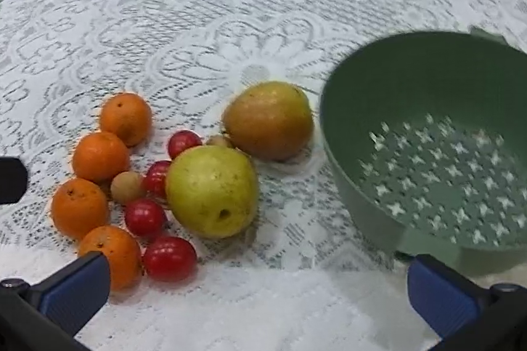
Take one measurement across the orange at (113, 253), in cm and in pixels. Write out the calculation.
Actual size: about 4.5 cm
Opposite edges: (91, 230), (138, 280)
Apparent size = sqrt((138 - 91)^2 + (280 - 230)^2) = 69 px
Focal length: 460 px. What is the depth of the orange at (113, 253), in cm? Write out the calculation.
Depth = focal length * actual size / apparent size = 460 * 4.5 / 69 = 30.0 cm
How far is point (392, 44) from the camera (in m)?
0.337
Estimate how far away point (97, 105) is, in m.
0.444
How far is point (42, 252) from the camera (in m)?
0.326
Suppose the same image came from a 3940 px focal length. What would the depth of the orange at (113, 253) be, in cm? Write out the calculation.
Depth = focal length * actual size / apparent size = 3940 * 4.5 / 69 = 257.0 cm
